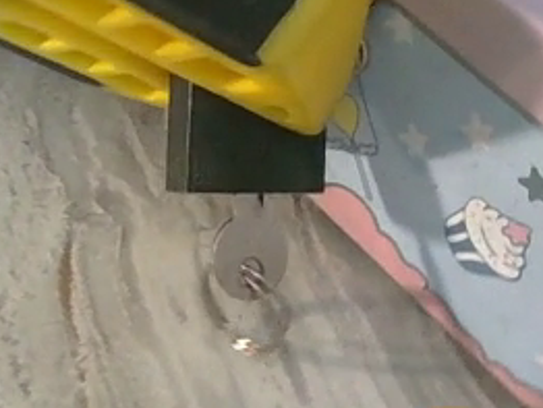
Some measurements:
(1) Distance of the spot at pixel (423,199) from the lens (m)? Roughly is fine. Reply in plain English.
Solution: The range from the camera to the spot at pixel (423,199) is 0.16 meters.
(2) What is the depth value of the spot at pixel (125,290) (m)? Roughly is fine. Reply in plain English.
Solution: Along the camera's viewing axis, the spot at pixel (125,290) is 0.17 meters out.
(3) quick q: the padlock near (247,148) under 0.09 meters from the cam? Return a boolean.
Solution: false
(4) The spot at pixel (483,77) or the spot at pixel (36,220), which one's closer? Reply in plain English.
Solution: When the spot at pixel (36,220) and the spot at pixel (483,77) are compared by distance to the camera, the closer is the spot at pixel (483,77).
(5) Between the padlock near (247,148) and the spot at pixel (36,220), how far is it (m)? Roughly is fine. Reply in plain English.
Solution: The distance from the spot at pixel (36,220) to the padlock near (247,148) is 0.06 meters.
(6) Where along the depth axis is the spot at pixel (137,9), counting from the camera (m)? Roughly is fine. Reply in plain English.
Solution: The distance from the camera to the spot at pixel (137,9) is 0.11 meters.
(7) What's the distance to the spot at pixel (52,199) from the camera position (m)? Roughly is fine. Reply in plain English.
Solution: The camera depth at the spot at pixel (52,199) is 0.18 meters.
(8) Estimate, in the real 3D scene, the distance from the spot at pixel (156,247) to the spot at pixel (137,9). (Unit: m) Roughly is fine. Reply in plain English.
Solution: The 3D distance between the spot at pixel (156,247) and the spot at pixel (137,9) comes to 0.08 meters.
